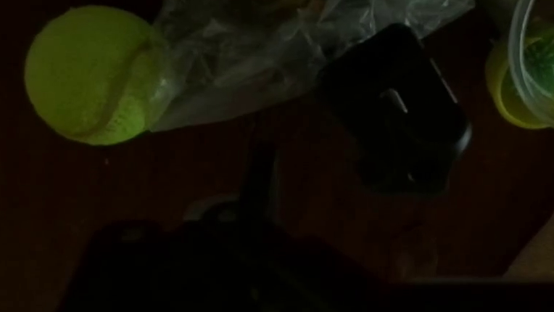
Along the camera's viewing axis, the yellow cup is 283 mm out.
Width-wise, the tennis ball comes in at 59 mm.
